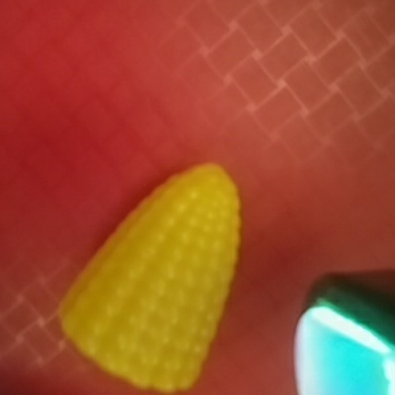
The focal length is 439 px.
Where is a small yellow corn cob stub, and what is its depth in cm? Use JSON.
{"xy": [158, 278], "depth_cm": 7.9}
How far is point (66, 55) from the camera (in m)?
0.099
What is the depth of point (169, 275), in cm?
7.9
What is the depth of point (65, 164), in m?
0.104
